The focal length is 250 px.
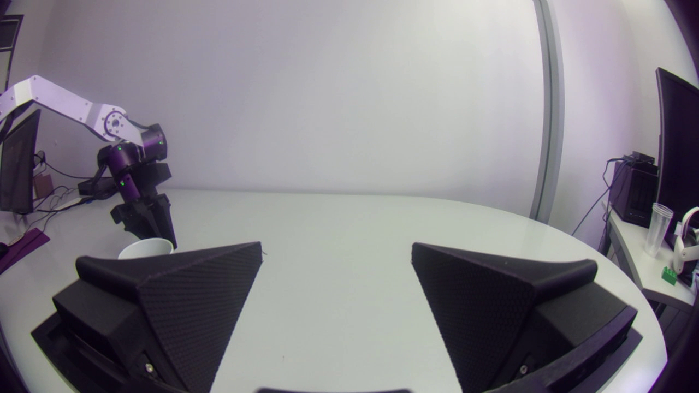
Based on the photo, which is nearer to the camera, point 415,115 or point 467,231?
point 467,231

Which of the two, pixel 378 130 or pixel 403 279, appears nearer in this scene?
pixel 403 279

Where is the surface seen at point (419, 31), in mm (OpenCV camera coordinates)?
(250, -481, 650)

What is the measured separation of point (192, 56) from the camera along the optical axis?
27.78 inches

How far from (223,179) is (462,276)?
882 mm

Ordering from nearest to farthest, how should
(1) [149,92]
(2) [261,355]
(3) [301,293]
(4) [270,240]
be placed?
(2) [261,355]
(3) [301,293]
(4) [270,240]
(1) [149,92]

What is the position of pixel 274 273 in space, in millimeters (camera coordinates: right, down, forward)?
(-107, 146, 381)

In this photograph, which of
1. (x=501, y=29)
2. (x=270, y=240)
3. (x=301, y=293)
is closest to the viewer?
(x=301, y=293)

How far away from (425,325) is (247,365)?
216 millimetres

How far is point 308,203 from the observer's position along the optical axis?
0.71 metres

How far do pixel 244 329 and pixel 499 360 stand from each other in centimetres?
29.4

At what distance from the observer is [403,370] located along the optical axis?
0.20 m

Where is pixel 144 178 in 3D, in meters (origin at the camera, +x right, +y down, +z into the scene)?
(-0.308, -0.009, 0.307)

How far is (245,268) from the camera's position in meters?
0.09

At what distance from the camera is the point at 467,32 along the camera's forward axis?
0.63 m

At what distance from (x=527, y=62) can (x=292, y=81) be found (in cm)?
83.6

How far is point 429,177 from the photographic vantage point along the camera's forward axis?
0.78 m

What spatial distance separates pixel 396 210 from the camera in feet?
2.14

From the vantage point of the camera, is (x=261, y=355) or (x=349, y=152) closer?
(x=261, y=355)

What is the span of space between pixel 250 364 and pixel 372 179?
0.65 metres

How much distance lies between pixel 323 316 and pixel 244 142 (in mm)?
653

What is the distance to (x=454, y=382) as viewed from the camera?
17.4 centimetres

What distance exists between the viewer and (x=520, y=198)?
2.522 ft
